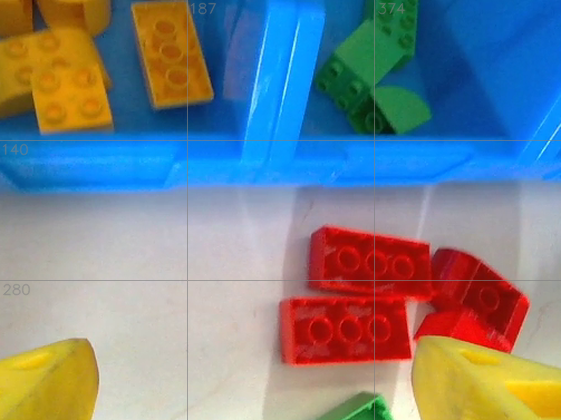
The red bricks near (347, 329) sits 13.9 cm from the gripper's fingertips.
